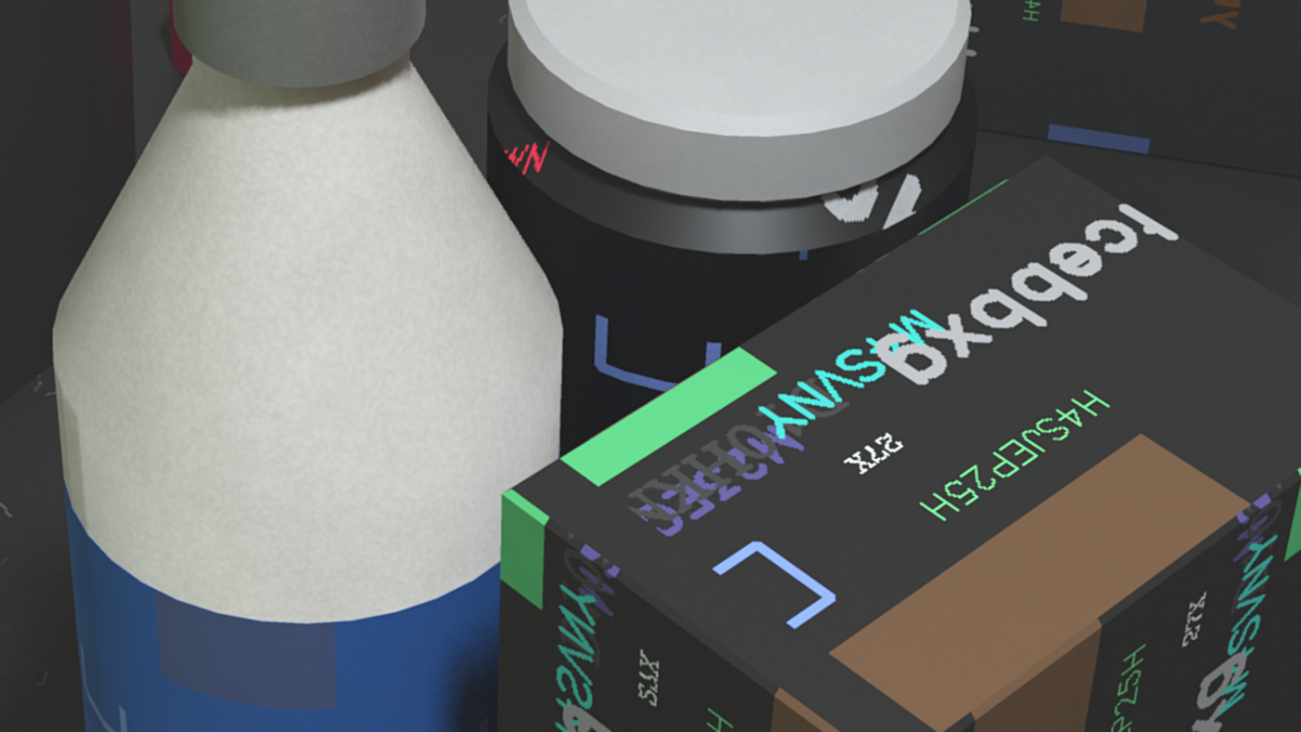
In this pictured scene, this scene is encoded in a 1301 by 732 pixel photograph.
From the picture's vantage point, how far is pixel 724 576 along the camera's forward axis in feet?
1.359

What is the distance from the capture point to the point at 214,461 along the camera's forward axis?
0.441 metres

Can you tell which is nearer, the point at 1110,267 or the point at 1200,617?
the point at 1200,617

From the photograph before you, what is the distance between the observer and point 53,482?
652 mm

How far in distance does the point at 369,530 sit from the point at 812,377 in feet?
0.189

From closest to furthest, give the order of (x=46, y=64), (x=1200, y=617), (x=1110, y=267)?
(x=1200, y=617)
(x=1110, y=267)
(x=46, y=64)

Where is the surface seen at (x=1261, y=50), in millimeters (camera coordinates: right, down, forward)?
(120, -62, 717)

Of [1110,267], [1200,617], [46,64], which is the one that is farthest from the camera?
[46,64]

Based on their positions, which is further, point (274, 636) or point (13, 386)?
point (13, 386)

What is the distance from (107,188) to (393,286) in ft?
0.824

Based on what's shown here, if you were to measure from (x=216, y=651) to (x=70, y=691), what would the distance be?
0.161 metres

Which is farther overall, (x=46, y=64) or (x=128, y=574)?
(x=46, y=64)

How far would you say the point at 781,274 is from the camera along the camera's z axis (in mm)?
500

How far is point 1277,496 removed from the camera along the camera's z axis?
429 mm

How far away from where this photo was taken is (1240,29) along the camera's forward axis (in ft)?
2.343

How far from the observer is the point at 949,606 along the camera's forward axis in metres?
0.412

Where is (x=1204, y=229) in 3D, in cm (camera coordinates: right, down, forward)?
(11.0, -2.7, 72.1)

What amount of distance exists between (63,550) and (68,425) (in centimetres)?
18.5

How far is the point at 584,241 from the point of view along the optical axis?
505 mm

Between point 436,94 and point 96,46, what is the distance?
4.23 inches

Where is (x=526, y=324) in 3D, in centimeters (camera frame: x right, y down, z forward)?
(-1.6, -0.5, 45.6)

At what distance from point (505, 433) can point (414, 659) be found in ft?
0.111

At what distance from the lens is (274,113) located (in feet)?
1.402
